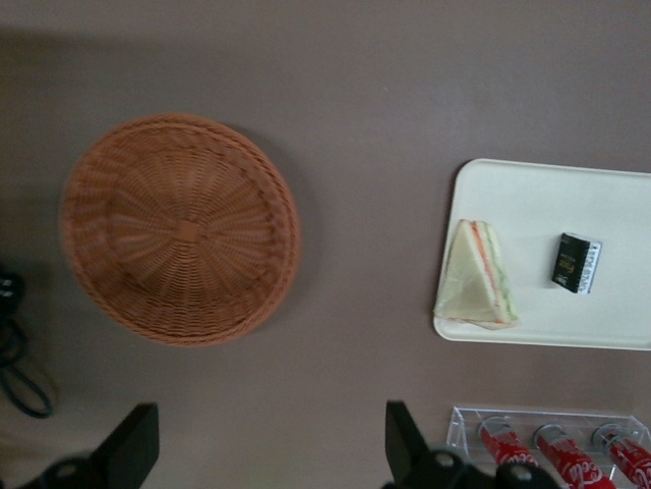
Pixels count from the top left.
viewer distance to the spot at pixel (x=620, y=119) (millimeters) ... 528
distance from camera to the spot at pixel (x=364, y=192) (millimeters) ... 537
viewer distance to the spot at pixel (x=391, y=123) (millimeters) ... 518
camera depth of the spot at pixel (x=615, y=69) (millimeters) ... 514
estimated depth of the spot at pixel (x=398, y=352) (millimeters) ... 591
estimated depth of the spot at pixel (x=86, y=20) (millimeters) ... 478
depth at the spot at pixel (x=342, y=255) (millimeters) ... 555
